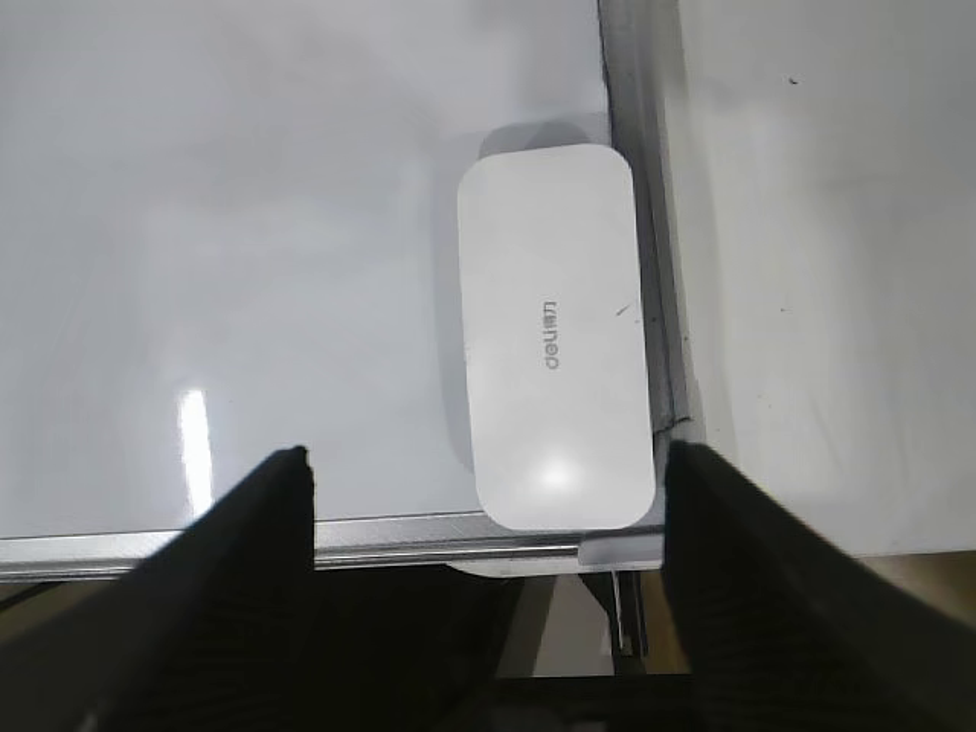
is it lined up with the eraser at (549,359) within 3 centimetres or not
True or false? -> False
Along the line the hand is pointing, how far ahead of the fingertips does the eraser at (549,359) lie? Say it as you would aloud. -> Thirteen centimetres
